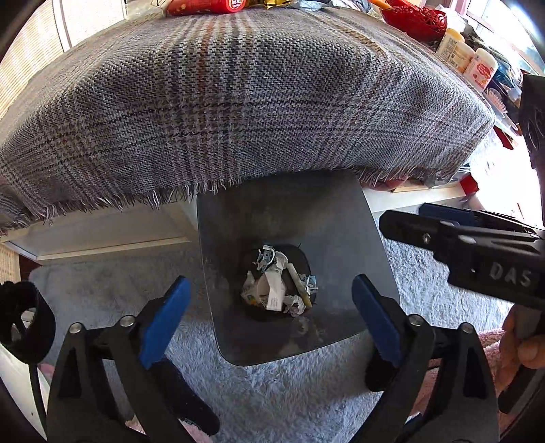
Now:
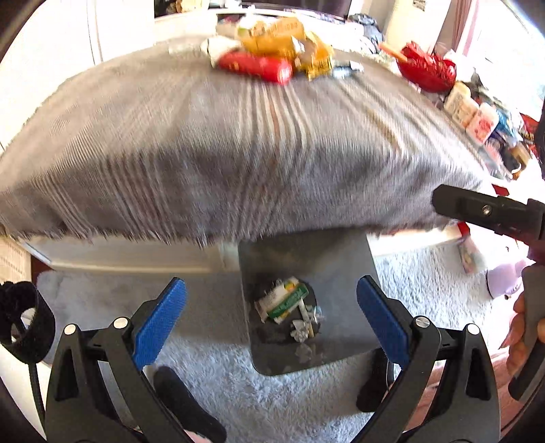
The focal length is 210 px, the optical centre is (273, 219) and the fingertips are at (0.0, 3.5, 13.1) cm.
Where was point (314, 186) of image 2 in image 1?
[271, 103]
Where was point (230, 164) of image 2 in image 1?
[150, 83]
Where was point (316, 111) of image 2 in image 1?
[269, 22]
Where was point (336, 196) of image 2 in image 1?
[307, 118]
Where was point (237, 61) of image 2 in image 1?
[186, 3]
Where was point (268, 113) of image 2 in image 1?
[204, 27]
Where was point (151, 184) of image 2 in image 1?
[79, 133]
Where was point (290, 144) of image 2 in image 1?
[221, 41]
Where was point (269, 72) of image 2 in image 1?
[217, 2]
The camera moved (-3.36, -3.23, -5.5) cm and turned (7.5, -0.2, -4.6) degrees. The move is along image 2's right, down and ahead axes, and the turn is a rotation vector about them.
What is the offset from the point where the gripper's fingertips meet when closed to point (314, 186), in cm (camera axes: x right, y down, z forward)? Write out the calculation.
Match in image 1: (271, 103)
Lens distortion: too large to triangulate
Depth ≈ 19.2 cm
Right of the camera ≈ 3.9 cm
Down from the camera ≈ -3.1 cm
From the fingertips = (right, down, depth) − fingertips = (3.9, -3.1, 19.2) − (0.0, 3.5, 13.1) = (3.9, -6.6, 6.1) cm
If I closed now, would that point be between the fingertips? no
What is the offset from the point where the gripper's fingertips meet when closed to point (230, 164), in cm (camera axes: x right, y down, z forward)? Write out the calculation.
Match in image 1: (150, 83)
Lens distortion: too large to triangulate
Depth ≈ 15.4 cm
Right of the camera ≈ -3.2 cm
Down from the camera ≈ -4.2 cm
From the fingertips = (right, down, depth) − fingertips = (-3.2, -4.2, 15.4) − (0.0, 3.5, 13.1) = (-3.2, -7.7, 2.3) cm
If I closed now, would that point be between the fingertips? no
